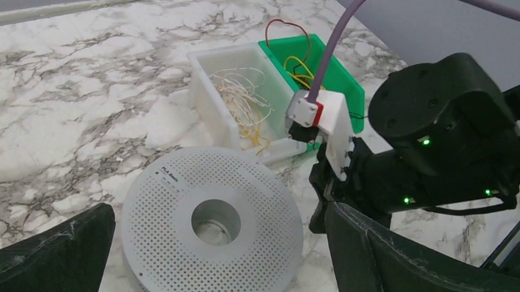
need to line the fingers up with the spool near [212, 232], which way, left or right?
left

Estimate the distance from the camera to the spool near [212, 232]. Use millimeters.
That's 442 mm.

